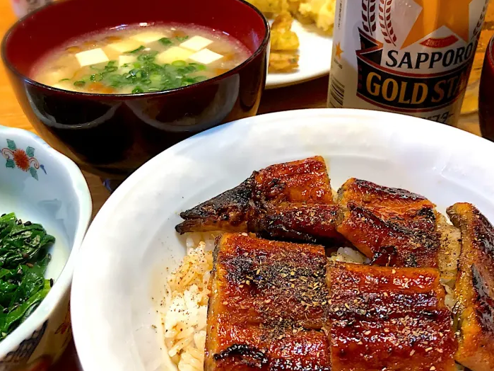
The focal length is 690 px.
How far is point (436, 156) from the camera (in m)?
0.297
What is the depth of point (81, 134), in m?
0.290
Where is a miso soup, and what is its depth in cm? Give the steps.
Location: (140, 59)
Edge pixels: (30, 73), (247, 50)
Size in the image = sqrt((247 - 30)**2 + (73 - 50)**2) = 218 px
Physical size ~ 10.7 cm
Depth = focal length * physical size / size in the image = 690 * 10.7 / 218 = 33.9 cm
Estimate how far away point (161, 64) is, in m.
0.337
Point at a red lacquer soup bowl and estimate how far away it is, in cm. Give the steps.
Location: (137, 115)
Edge pixels: (16, 95), (268, 51)
Size in the image = sqrt((268 - 16)**2 + (95 - 51)**2) = 256 px
Physical size ~ 11.2 cm
Depth = focal length * physical size / size in the image = 690 * 11.2 / 256 = 30.2 cm
